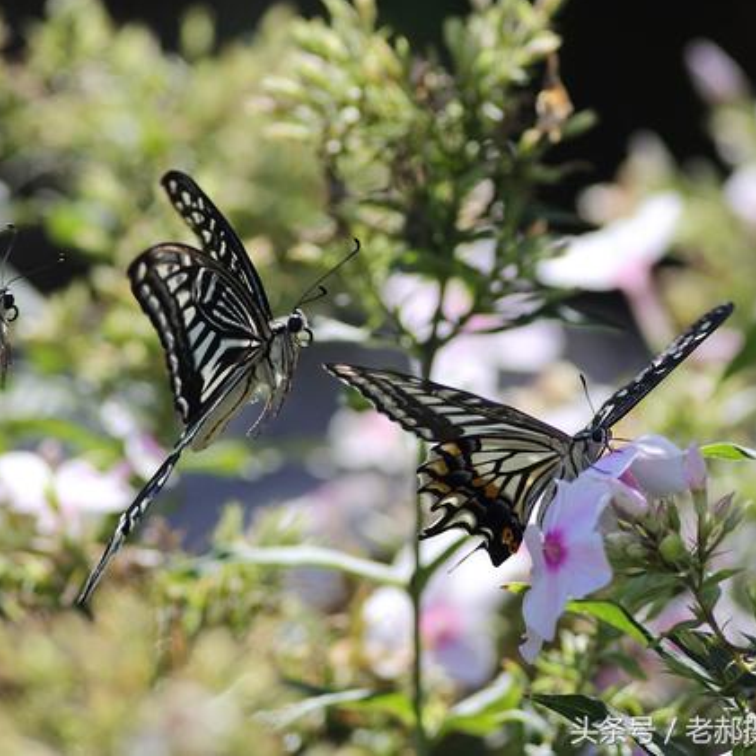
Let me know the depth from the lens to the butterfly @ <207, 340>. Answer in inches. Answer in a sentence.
Measured from the camera, the butterfly @ <207, 340> is 18.7 in away.
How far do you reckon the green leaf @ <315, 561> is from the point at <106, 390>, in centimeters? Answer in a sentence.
A string stretched from the green leaf @ <315, 561> to the point at <106, 390> would measure 10.9 cm.
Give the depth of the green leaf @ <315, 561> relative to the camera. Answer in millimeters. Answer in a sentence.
The camera is separated from the green leaf @ <315, 561> by 461 mm.
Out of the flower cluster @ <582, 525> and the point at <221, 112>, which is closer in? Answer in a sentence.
Looking at the flower cluster @ <582, 525> and the point at <221, 112>, the camera sits closer to the flower cluster @ <582, 525>.
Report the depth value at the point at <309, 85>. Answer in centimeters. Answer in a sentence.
Relative to the camera, the point at <309, 85> sits at a depth of 46.3 cm.
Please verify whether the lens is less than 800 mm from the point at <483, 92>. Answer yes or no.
Yes.
